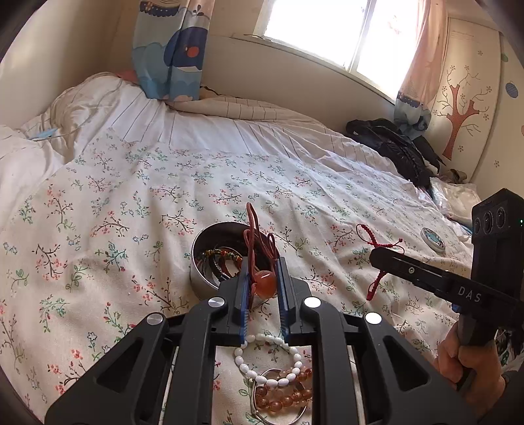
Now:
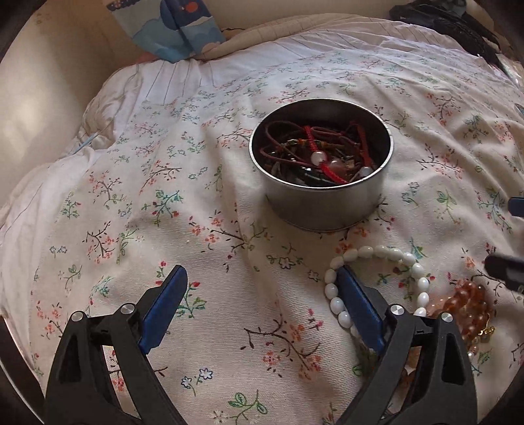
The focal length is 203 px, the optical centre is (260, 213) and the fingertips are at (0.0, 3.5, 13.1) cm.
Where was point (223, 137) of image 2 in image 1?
[167, 217]
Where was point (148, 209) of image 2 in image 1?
[100, 256]
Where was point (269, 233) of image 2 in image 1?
[189, 306]
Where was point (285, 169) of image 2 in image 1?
[208, 268]
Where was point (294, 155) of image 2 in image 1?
[216, 261]
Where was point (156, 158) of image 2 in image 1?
[109, 205]
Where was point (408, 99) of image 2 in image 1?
[314, 228]
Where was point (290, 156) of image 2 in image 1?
[214, 260]
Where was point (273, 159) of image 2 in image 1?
[202, 258]
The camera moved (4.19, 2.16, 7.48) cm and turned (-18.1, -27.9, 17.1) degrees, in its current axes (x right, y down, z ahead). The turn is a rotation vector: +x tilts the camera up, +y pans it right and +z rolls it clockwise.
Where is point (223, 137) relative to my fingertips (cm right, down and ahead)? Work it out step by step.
Same point in image 1: (167, 217)
Lens distortion: too large to triangulate
Depth by eye ≈ 21.6 cm
Right of the camera ≈ -4.2 cm
Down from the camera ≈ -8.6 cm
Offset = (right, down, depth) - fingertips = (-4.2, -8.6, 21.6) - (0.0, 3.5, 13.1) = (-4.2, -12.1, 8.5) cm
Between the fingers? no
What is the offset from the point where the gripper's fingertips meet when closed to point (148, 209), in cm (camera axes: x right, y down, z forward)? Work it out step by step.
Same point in image 1: (100, 256)
Lens distortion: too large to triangulate
Depth by eye ≈ 17.4 cm
Right of the camera ≈ -10.8 cm
Down from the camera ≈ -0.3 cm
Offset = (right, down, depth) - fingertips = (-10.8, -0.3, 17.4) - (0.0, 3.5, 13.1) = (-10.8, -3.8, 4.3) cm
Between the fingers? no
